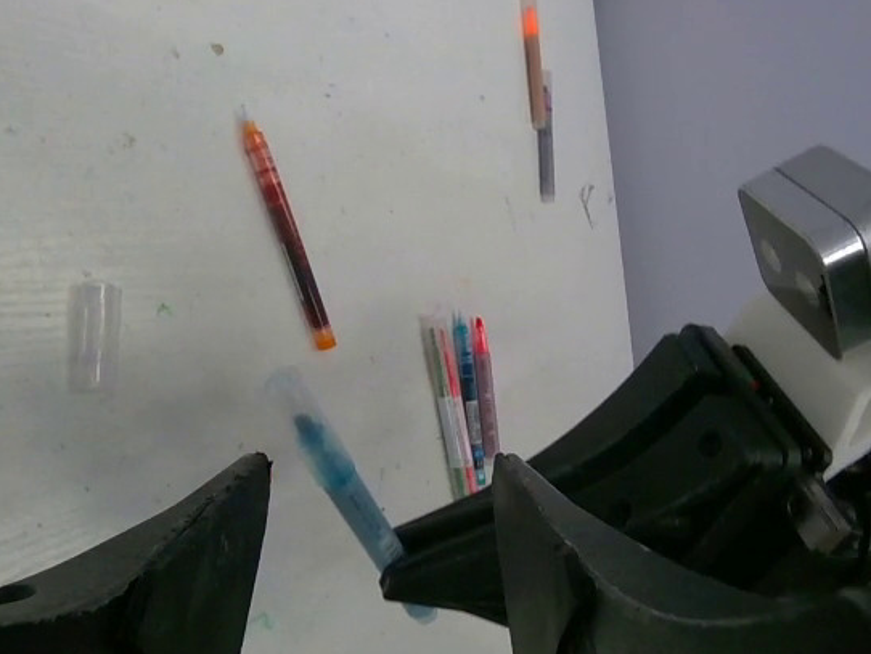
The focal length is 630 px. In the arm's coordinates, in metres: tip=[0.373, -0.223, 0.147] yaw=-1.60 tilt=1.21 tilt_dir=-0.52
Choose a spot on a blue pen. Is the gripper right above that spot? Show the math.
Blue pen: at (463, 344)
Spot straight below the gripper: (102, 450)
Offset right in the image ≈ 0.238 m
Offset up in the image ≈ 0.070 m
Image right, in the arm's axes = (cos(yaw), sin(yaw)) = (cos(-1.60), sin(-1.60)) = (-0.029, -1.000)
Image up, in the arm's axes = (-sin(yaw), cos(yaw)) = (1.000, -0.029)
Move = offset right × image right + offset up × image up = 0.238 × (-0.029, -1.000) + 0.070 × (1.000, -0.029) = (0.063, -0.240) m
Target = tip + move = (0.373, -0.223) + (0.063, -0.240) = (0.436, -0.463) m
Length of the move = √(0.063² + (-0.240)²) = 0.248 m
Lined up (within 0.02 m)? 0.248 ≥ 0.02, so no
